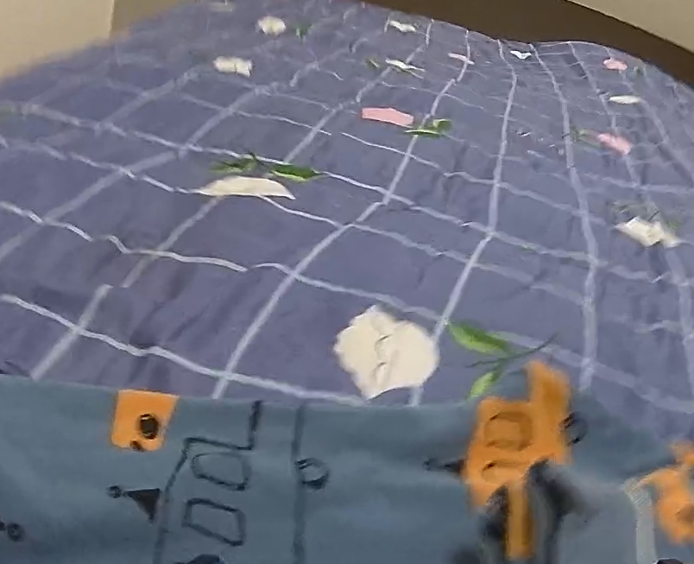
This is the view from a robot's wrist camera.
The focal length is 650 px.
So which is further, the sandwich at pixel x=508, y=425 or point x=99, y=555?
Not found
What's the z-distance of the purple-blue checked bedspread at pixel x=343, y=203 from the camera? Answer in millimetres.
357
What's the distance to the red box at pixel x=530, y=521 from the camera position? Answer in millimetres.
No red box visible
